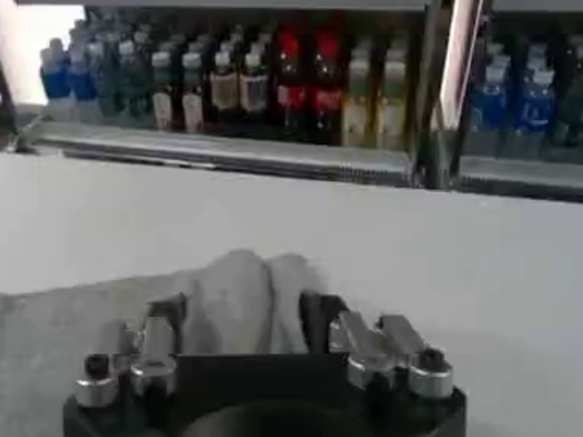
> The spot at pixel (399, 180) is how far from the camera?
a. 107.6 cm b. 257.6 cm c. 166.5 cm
a. 107.6 cm
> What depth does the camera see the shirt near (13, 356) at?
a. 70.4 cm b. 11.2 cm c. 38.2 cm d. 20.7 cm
d. 20.7 cm
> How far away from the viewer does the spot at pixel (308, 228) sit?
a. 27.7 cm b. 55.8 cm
a. 27.7 cm
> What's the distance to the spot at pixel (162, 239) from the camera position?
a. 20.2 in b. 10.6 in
b. 10.6 in
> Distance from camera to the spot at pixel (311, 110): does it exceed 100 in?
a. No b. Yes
a. No
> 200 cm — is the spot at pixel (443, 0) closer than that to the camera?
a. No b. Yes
b. Yes
